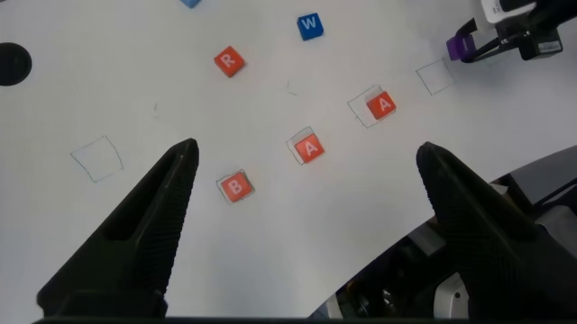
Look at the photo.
the cube located at <309, 148> real width	3.3 cm
3D dist the cube located at <309, 148> to the block located at <309, 22>	18.0 cm
